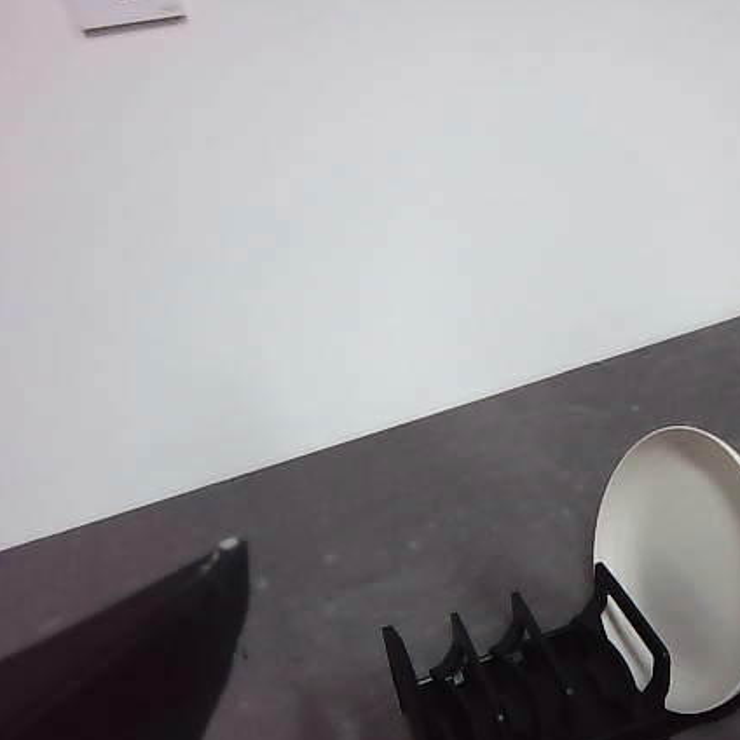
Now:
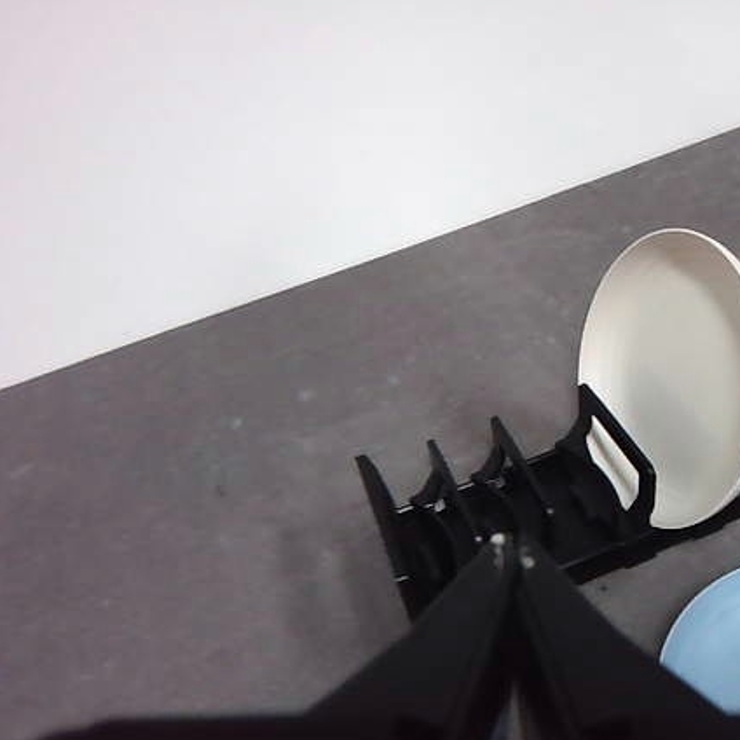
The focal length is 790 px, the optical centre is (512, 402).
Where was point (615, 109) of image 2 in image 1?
[625, 299]
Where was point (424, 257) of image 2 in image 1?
[446, 426]
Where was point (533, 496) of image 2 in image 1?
[551, 674]
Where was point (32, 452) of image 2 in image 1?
[62, 606]
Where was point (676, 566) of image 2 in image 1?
out of view
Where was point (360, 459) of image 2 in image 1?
[386, 630]
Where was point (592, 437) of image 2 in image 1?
[607, 615]
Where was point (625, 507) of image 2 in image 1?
[640, 688]
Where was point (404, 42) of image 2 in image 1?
[440, 241]
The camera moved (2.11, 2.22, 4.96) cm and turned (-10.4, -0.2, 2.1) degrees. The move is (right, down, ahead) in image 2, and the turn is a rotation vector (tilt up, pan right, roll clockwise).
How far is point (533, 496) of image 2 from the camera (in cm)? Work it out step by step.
In image 1: (551, 674)
Lens distortion: small
Corrected for the turn = (551, 674) rotated by (10.4, 0.2, -2.1) degrees = (559, 520)
Disparity in x = 559 − 533 = 26 px
Pixels from centre = 559 − 512 = 47 px
Depth = (focal length × move right − pixels from centre × move ahead) / disparity = (790 × 2.11 − 47 × 4.96) / 26 = (1666.9 − 233.12) / 26 = 1433.78 / 26 = 55.1 cm
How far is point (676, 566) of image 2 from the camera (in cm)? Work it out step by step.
In image 1: out of view, so can't triangulate
Estimated depth ≈ 53.7 cm
